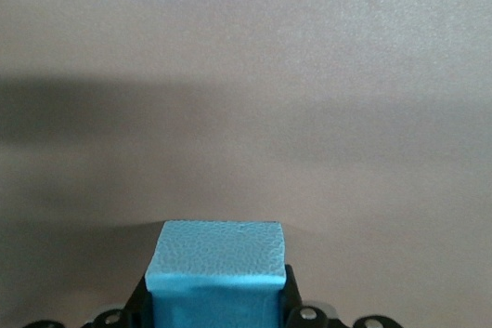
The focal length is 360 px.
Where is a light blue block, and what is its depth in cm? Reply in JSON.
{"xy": [215, 276], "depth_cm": 13.4}
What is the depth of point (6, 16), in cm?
15.7
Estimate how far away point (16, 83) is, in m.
0.17
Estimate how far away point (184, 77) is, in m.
0.17
